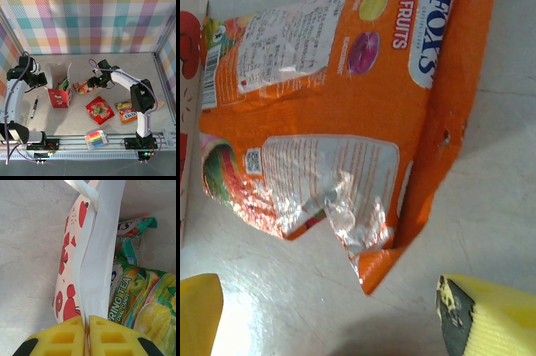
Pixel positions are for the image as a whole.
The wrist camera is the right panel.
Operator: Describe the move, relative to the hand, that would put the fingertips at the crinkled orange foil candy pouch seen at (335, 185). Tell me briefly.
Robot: Go 0.2 cm right, 2.5 cm up and 2.5 cm forward.
